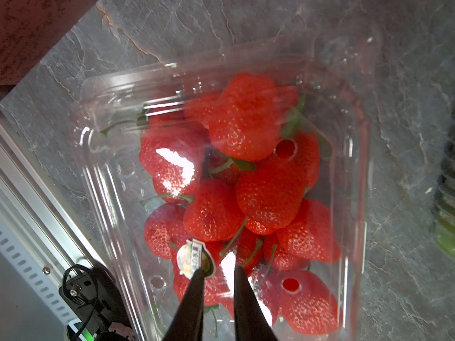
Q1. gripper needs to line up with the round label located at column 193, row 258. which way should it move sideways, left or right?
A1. left

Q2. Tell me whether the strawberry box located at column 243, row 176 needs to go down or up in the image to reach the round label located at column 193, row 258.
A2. down

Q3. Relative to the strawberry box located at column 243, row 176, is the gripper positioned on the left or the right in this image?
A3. left

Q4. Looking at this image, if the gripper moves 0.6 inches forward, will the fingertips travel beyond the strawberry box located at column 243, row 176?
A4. nope

